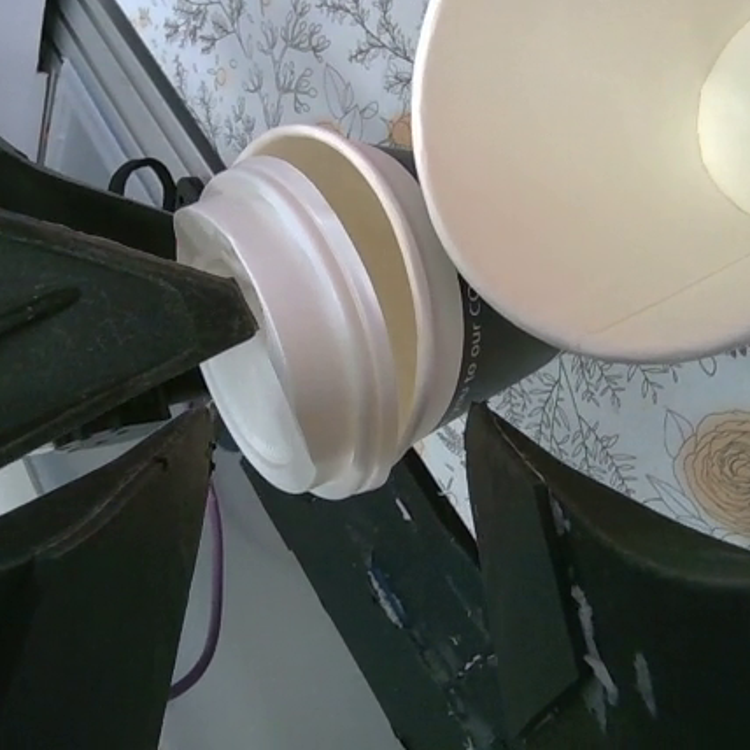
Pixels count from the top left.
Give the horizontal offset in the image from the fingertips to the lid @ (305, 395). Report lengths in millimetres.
7mm left
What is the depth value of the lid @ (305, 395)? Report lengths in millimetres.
147mm
